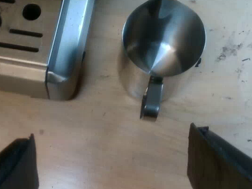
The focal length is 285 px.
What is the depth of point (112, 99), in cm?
33.0
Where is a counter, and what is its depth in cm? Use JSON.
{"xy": [93, 143], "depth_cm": 31.7}
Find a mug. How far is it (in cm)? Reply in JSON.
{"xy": [163, 39], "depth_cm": 29.0}
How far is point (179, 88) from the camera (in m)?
0.33
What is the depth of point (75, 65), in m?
0.29
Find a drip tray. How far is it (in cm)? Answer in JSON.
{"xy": [3, 39], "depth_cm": 28.9}
